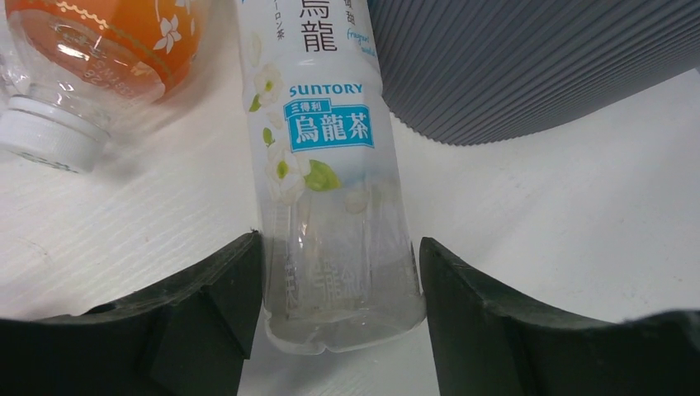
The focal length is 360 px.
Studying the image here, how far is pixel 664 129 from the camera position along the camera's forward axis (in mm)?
263

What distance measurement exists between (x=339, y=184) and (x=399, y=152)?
0.291 ft

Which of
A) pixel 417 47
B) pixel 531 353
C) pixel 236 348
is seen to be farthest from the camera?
pixel 417 47

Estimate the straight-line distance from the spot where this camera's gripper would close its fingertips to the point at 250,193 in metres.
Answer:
0.060

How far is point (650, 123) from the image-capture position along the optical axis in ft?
0.856

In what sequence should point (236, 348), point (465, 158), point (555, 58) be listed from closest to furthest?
point (236, 348) → point (555, 58) → point (465, 158)

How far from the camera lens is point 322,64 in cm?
13.3

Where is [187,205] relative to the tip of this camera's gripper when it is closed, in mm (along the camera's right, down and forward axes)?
(-75, -15, 22)

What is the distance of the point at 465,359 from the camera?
0.239 feet

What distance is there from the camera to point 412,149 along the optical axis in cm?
20.7

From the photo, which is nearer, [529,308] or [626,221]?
[529,308]

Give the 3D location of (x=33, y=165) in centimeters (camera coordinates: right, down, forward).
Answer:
(-14.4, -1.6, 15.9)

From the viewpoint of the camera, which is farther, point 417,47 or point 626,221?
point 626,221

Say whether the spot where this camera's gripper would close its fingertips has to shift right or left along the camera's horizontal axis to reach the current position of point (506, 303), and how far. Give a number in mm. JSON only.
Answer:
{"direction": "right", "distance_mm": 38}

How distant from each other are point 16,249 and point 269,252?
4.54 inches

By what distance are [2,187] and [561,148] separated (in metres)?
0.302

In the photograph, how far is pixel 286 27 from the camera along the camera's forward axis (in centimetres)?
13.7

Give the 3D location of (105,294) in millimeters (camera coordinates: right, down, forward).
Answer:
(-109, 40, 155)

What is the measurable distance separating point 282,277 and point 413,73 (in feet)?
0.366

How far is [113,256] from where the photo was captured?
15.9 cm

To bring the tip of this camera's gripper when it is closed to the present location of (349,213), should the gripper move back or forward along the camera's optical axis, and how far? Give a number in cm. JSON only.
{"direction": "back", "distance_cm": 2.5}

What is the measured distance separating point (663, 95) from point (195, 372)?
0.353m

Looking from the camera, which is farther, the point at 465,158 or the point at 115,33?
the point at 465,158

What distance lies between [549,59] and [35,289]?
0.731 feet

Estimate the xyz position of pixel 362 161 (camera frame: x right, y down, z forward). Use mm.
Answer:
(3, -14, 127)

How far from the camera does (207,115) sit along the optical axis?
18.3 cm

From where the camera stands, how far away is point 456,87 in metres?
0.159
